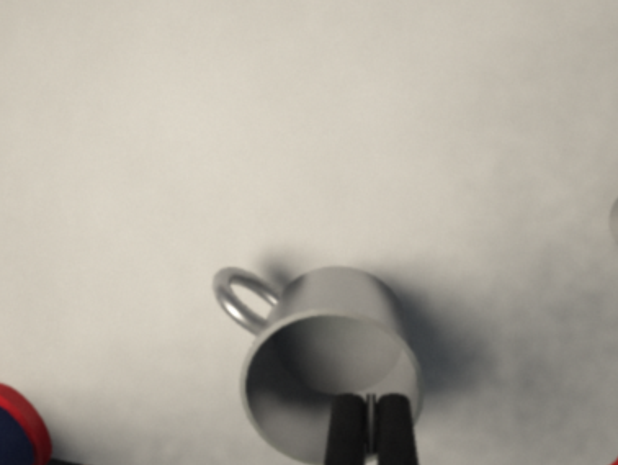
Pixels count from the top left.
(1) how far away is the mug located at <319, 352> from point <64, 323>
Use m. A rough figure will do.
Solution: 0.20 m.
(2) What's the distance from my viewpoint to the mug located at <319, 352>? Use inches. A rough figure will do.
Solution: 11 in.
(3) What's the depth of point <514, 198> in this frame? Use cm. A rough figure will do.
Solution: 26 cm.
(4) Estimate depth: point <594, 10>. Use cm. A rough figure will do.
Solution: 24 cm.
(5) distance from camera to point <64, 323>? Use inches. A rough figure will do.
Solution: 12 in.
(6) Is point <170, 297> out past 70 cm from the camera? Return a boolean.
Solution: False
